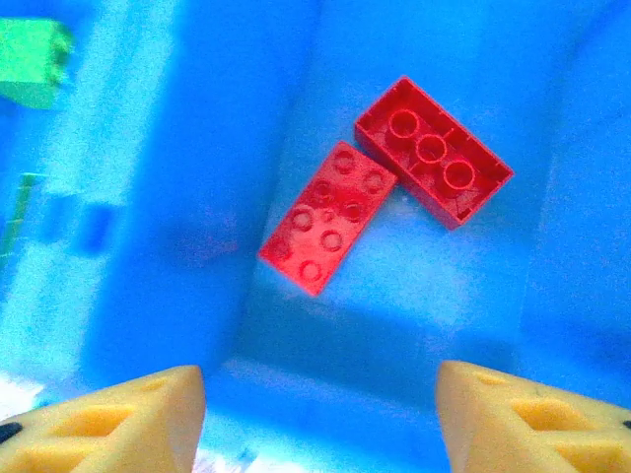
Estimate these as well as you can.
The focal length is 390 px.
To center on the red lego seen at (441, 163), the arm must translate right.
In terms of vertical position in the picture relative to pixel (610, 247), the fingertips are further down.
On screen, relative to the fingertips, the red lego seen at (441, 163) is higher.
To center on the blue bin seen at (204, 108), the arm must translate left.
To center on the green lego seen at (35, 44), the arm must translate left.
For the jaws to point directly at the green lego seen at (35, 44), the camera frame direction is up.
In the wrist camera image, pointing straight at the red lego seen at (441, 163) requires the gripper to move up.
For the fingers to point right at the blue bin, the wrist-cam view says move up.
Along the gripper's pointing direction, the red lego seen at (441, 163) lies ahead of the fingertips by 0.100 m.
